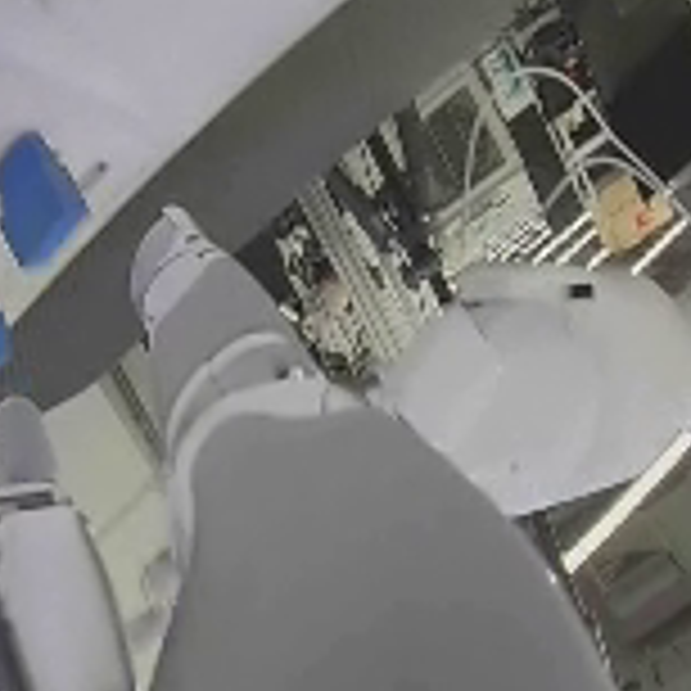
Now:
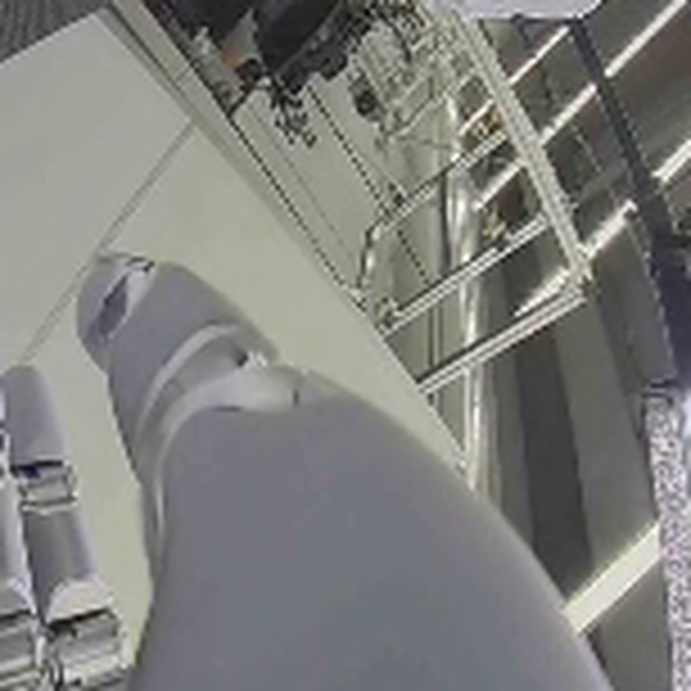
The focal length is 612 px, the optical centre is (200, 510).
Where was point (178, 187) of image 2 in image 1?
[126, 548]
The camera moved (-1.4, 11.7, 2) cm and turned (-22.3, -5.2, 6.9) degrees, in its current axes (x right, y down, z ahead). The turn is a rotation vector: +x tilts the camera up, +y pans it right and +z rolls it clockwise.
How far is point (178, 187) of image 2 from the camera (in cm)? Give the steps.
Same point in image 1: (126, 548)
Lens distortion: too large to triangulate
Depth by eye ~ 118.2 cm
